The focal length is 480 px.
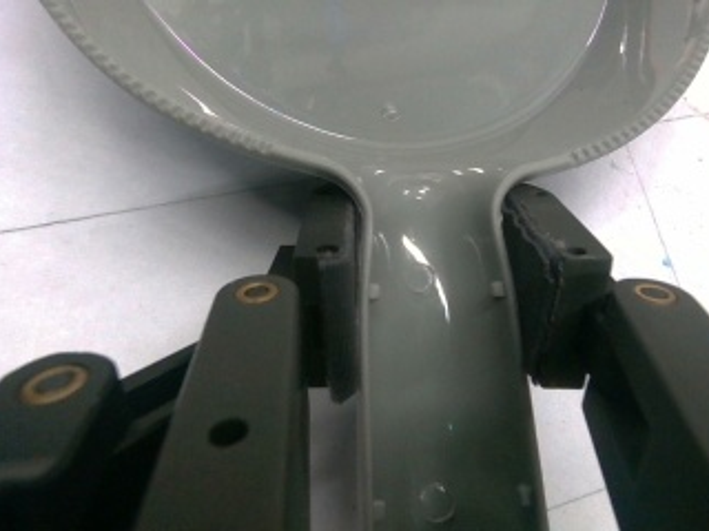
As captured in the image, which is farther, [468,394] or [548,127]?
[548,127]

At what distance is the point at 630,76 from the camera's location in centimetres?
11.2

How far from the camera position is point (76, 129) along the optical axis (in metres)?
0.125

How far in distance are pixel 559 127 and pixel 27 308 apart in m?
0.129

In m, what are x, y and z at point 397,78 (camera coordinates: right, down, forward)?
(0.012, -0.050, 0.127)

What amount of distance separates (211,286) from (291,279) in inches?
1.67

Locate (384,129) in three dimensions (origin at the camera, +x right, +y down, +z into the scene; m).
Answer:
(0.008, -0.035, 0.124)

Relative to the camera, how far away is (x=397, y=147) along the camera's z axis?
0.122 m

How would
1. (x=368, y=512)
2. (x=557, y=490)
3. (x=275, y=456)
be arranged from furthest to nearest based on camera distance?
(x=557, y=490)
(x=368, y=512)
(x=275, y=456)

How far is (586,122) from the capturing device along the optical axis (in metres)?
0.107

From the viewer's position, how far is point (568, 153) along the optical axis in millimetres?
96

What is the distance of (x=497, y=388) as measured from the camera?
80 millimetres

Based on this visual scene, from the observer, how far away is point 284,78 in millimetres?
123

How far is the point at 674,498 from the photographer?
5.1 cm

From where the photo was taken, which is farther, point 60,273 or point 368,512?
point 60,273

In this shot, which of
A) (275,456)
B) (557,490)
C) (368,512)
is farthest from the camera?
(557,490)

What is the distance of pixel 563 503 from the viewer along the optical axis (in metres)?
0.111

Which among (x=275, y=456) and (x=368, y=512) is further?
(x=368, y=512)

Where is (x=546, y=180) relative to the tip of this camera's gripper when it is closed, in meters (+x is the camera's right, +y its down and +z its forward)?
(0.040, -0.019, 0.024)

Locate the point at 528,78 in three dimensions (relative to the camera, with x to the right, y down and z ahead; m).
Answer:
(0.048, -0.052, 0.129)

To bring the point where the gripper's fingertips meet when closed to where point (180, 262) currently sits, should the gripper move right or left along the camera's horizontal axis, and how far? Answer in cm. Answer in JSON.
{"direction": "left", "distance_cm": 5.6}

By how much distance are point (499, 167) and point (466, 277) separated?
0.089ft

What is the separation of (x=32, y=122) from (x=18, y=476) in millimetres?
106

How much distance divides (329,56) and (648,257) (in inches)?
4.07

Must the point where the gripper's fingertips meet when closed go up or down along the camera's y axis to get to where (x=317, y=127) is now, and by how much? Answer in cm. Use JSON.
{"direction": "up", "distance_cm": 3.0}

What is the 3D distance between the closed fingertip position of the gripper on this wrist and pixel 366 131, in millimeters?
36

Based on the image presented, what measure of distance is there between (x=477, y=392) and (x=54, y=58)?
13.1 centimetres
